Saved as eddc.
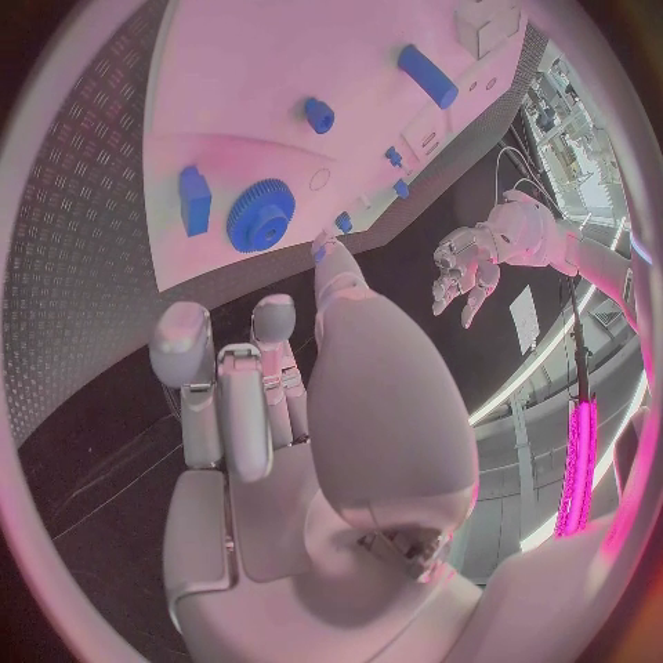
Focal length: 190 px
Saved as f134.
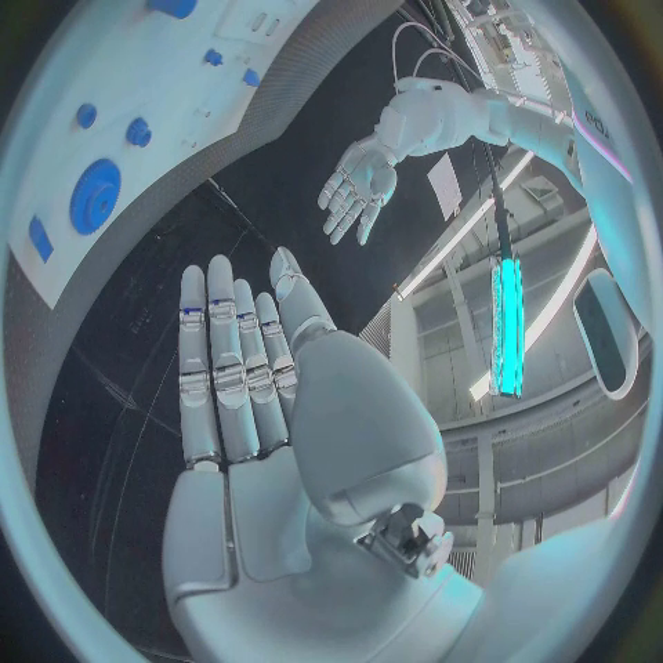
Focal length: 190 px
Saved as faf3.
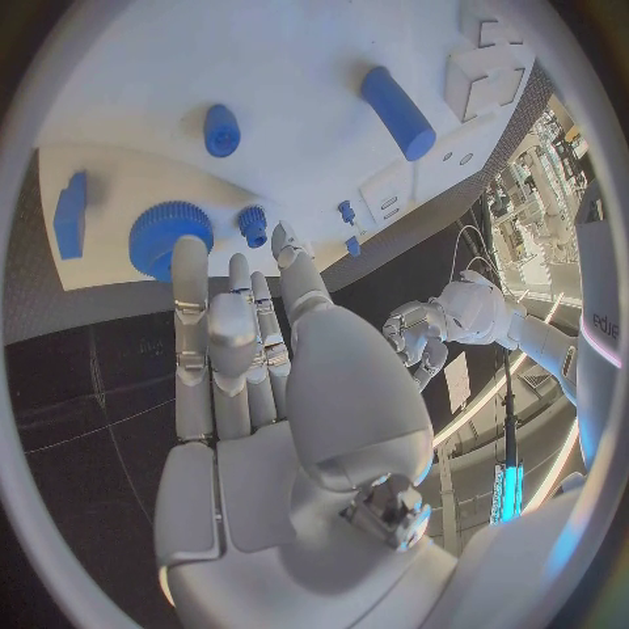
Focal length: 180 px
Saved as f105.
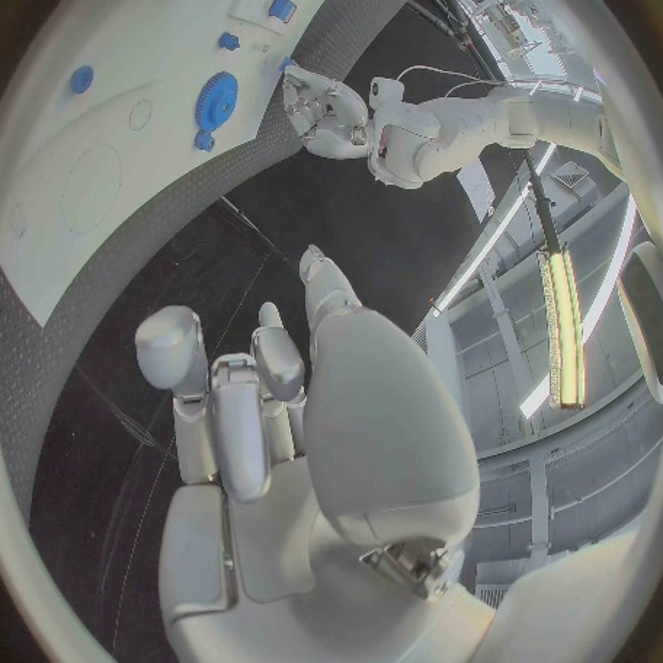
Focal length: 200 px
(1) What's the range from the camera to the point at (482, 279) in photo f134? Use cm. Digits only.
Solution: 230.1
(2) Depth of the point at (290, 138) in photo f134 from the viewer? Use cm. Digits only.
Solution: 75.8
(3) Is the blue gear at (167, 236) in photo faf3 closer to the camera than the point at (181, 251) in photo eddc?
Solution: yes
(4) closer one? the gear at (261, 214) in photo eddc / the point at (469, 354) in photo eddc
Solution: gear at (261, 214) in photo eddc
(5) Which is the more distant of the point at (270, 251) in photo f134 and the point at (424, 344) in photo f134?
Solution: point at (424, 344) in photo f134
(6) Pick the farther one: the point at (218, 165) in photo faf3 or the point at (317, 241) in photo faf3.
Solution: point at (317, 241) in photo faf3
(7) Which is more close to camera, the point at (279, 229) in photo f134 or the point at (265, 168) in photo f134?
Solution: point at (265, 168) in photo f134
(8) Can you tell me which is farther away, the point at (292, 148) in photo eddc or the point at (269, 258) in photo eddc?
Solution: point at (269, 258) in photo eddc
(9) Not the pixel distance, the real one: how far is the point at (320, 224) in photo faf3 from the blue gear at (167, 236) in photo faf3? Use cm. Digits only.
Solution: 16.1
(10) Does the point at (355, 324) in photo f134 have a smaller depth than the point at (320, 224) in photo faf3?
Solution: no
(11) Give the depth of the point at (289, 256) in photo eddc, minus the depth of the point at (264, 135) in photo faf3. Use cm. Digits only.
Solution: 19.0
